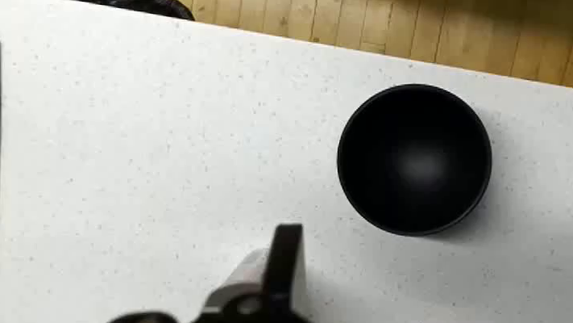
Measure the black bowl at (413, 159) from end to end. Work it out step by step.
Actual size ≈ 12.4 cm
Edges: (345, 194), (483, 125)
Size in pixels = √((483 - 345)² + (194 - 125)²) = 154 px
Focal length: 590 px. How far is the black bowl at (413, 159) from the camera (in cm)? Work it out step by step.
Depth = focal length · actual size / size in pixels = 590 · 12.4 / 154 = 47.5 cm
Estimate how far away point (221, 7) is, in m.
1.40
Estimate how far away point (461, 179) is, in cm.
50.1
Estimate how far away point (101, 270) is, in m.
0.58
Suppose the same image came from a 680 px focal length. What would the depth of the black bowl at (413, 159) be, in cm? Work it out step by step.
Depth = focal length · actual size / size in pixels = 680 · 12.4 / 154 = 54.8 cm
